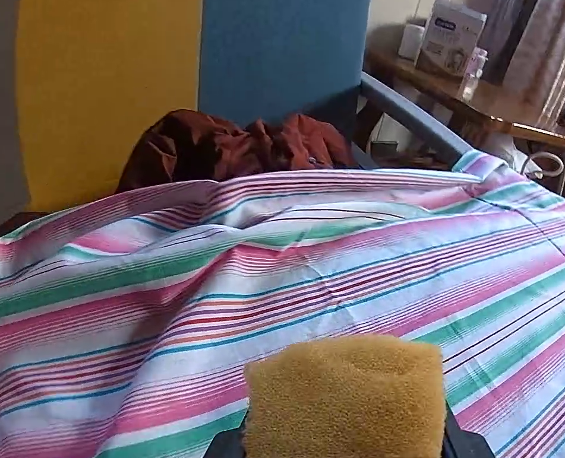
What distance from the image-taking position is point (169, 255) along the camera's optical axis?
226 millimetres

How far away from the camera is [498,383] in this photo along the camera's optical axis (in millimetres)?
211

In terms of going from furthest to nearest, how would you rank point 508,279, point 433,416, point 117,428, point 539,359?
1. point 508,279
2. point 539,359
3. point 117,428
4. point 433,416

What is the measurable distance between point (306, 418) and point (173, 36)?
27.38 inches

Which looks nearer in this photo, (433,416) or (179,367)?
(433,416)

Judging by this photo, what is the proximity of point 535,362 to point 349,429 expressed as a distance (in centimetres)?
24.1

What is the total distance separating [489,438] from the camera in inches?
6.97

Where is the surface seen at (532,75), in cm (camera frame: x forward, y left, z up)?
(105.8, -88.4, 64.4)

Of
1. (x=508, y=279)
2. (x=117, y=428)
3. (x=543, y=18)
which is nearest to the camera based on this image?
(x=117, y=428)

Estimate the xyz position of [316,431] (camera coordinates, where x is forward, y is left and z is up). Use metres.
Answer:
(0.084, -0.007, -0.052)

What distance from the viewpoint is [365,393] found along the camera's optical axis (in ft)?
0.292

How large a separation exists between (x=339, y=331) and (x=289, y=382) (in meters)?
0.145

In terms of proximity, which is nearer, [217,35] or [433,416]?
[433,416]

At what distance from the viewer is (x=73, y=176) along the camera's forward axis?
0.646 m

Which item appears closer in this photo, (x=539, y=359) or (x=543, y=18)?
(x=539, y=359)

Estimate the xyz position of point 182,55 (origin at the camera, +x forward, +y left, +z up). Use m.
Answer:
(0.623, 0.198, 0.334)

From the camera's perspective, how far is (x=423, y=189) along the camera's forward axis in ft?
1.348

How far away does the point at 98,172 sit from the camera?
0.664m

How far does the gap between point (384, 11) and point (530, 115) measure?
55.1 centimetres

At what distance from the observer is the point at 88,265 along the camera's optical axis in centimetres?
21.4

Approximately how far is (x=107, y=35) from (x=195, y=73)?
0.196m

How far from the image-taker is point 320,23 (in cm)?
68.5

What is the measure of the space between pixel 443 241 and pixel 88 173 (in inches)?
25.55
